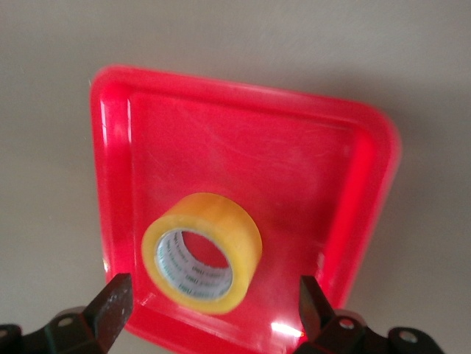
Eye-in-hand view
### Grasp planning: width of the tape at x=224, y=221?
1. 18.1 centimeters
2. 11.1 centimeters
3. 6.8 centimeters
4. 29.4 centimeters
2

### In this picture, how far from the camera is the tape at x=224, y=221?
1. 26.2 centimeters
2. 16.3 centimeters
1

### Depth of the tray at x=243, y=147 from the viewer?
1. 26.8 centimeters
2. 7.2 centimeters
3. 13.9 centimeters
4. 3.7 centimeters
1

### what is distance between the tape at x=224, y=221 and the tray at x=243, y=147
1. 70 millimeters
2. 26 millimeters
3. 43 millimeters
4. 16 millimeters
1

